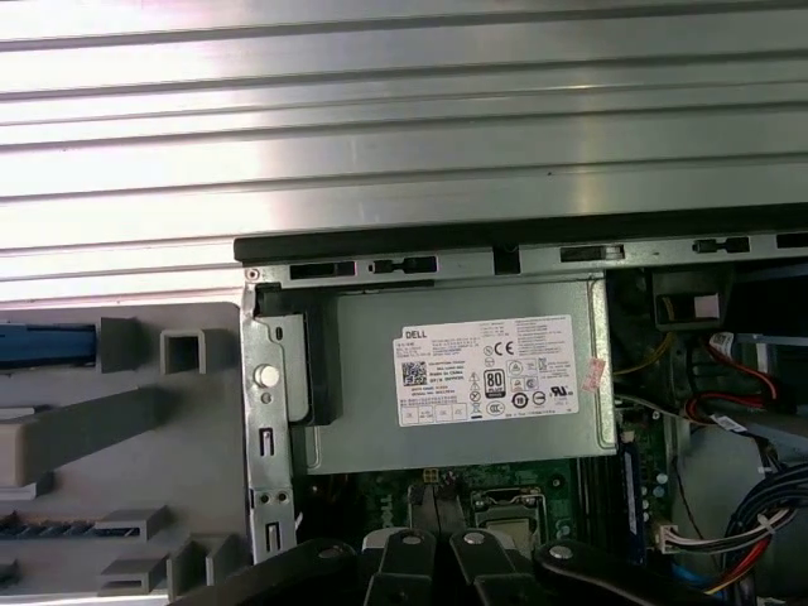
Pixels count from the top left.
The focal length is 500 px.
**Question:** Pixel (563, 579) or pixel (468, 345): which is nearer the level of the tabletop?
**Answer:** Pixel (468, 345).

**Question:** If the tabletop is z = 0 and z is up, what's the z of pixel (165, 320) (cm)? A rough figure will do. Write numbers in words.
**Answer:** Zero centimetres.

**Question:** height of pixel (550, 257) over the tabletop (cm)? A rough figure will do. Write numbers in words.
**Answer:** Sixteen centimetres.

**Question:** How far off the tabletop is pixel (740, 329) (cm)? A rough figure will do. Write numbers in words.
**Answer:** Eight centimetres.

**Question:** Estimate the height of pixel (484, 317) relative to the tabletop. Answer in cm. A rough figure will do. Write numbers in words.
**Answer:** Fifteen centimetres.

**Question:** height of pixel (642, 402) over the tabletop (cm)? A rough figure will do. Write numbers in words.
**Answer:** Two centimetres.

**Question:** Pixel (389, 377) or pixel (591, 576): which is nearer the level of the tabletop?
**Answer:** Pixel (389, 377).

